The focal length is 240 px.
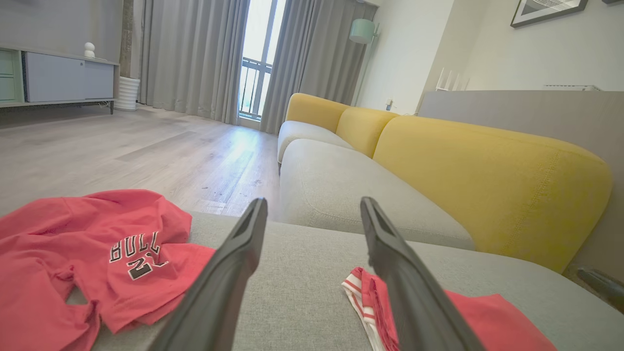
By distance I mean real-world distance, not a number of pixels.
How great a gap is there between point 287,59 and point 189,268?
3560 millimetres

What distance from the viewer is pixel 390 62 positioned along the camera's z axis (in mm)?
2490

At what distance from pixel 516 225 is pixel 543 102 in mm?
636

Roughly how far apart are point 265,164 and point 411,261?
6.601ft

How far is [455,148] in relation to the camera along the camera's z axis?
3.104ft

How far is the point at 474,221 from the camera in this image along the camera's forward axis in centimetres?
77.8

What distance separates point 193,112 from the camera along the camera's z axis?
10.903ft

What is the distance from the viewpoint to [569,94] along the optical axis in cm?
83.6

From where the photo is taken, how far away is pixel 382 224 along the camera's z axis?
0.087m

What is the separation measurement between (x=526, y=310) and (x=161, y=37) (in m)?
4.037

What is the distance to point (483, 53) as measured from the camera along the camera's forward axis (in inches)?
63.43

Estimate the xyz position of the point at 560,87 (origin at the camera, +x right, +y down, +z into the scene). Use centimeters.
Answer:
(121.5, -48.1, 109.8)

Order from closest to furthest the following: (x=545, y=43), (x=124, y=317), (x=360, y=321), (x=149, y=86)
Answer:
(x=124, y=317) < (x=360, y=321) < (x=545, y=43) < (x=149, y=86)

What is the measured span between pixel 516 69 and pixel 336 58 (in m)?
2.444

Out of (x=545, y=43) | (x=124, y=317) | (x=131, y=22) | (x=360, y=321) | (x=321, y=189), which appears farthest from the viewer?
(x=131, y=22)

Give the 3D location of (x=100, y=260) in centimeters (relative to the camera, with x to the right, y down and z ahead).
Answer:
(-20.4, 7.1, 22.2)

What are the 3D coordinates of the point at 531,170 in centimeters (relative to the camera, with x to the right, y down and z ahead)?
(62.2, -4.3, 65.4)

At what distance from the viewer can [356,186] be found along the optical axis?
78.3 centimetres

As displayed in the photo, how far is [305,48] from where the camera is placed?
3263mm

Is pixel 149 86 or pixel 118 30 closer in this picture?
pixel 118 30

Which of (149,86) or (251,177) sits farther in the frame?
(149,86)

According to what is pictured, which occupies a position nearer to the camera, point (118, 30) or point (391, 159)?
point (391, 159)

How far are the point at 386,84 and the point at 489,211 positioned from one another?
2092 mm
